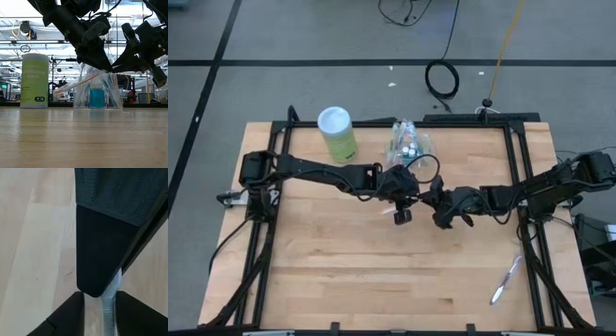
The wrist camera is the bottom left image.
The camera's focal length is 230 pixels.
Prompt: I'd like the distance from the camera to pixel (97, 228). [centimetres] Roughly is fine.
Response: Its depth is about 9 cm.

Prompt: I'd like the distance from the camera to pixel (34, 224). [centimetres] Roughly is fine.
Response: Its depth is about 25 cm.

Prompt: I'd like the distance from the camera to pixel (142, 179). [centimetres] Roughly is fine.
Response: Its depth is about 8 cm.

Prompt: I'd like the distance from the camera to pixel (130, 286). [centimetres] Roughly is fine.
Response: Its depth is about 22 cm.

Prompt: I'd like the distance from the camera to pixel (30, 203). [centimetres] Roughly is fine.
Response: Its depth is about 26 cm.

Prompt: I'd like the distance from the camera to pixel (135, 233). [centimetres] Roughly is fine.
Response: Its depth is about 9 cm.

